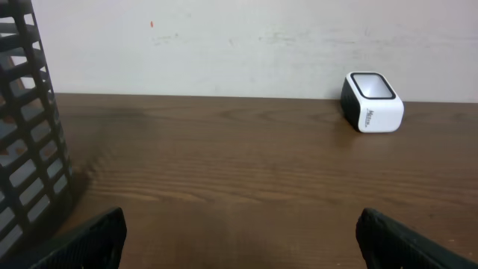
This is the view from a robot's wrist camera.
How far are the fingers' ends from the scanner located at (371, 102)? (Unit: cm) 44.1 cm
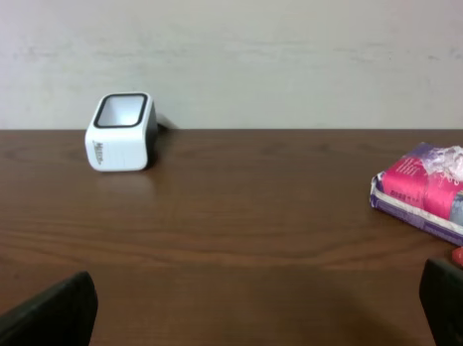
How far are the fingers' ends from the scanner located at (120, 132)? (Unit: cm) 42.0 cm
